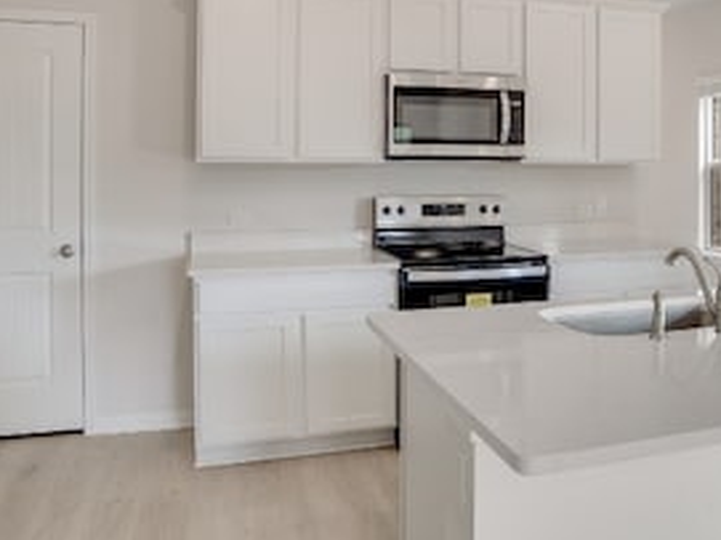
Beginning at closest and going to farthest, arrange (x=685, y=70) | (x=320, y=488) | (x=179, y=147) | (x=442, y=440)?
(x=442, y=440), (x=320, y=488), (x=179, y=147), (x=685, y=70)

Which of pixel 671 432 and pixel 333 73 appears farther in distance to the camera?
pixel 333 73

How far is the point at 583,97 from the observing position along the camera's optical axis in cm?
368

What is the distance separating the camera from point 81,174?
360 cm

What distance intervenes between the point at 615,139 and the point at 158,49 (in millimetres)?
2482

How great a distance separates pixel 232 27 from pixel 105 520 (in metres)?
2.11

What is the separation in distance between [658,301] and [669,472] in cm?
46

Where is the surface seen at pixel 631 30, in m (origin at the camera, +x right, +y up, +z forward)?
(1.56, 1.37, 3.68)

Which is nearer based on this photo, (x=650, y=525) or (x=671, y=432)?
(x=671, y=432)

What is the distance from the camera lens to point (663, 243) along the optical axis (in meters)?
3.76

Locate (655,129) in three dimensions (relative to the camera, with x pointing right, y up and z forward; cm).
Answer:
(172, 82, 378)

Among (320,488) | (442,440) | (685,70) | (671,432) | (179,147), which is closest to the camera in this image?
(671,432)

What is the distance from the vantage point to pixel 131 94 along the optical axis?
3596mm

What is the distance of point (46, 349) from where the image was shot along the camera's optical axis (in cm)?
369

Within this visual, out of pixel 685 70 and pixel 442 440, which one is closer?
pixel 442 440

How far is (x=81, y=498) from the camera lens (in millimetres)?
3078

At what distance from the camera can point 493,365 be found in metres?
1.48

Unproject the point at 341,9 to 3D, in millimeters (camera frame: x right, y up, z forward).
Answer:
(-74, 1292, 3352)

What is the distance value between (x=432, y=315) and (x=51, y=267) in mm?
2343

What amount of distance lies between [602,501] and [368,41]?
8.48ft

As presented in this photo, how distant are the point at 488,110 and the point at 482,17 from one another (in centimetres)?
50

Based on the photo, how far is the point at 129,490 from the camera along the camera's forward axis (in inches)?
123

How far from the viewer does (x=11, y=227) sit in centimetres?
359
